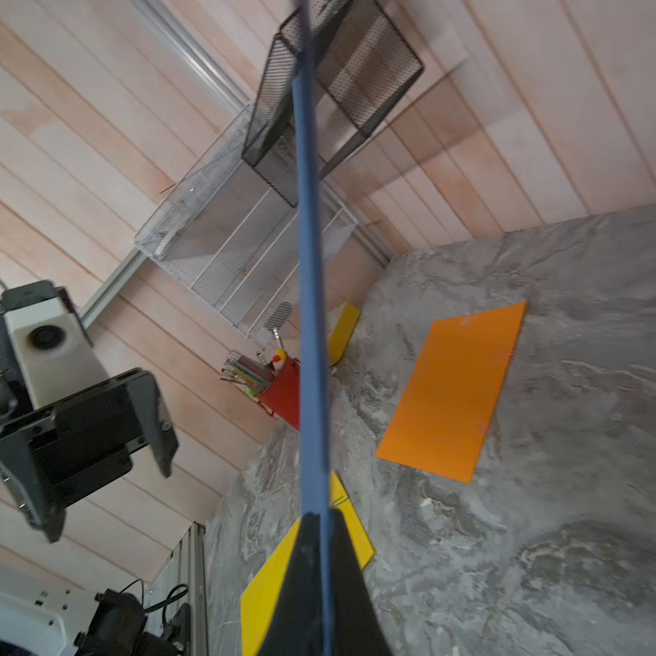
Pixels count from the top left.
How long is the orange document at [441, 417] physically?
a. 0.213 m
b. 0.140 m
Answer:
a
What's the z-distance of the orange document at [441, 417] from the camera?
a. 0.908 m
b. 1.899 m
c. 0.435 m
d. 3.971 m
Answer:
c
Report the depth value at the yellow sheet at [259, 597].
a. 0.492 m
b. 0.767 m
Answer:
a
